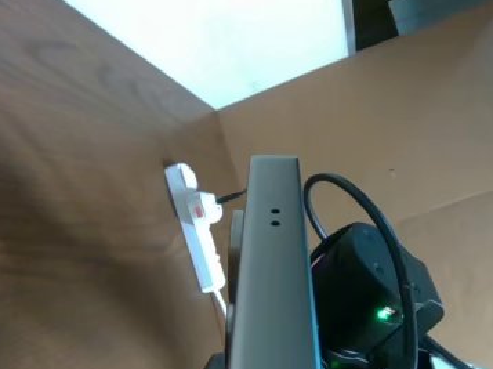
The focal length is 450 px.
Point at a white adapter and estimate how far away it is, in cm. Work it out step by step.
Pixel: (199, 210)
Opposite edges: (183, 163), (223, 285)
Apparent size = sqrt((223 - 183)^2 + (285 - 163)^2) = 128 px
Real size ≈ 20.5 cm
Distance from the camera = focal length * real size / apparent size = 450 * 20.5 / 128 = 72.1 cm
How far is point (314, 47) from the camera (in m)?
0.94
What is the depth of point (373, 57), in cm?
101.6
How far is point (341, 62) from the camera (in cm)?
103.2
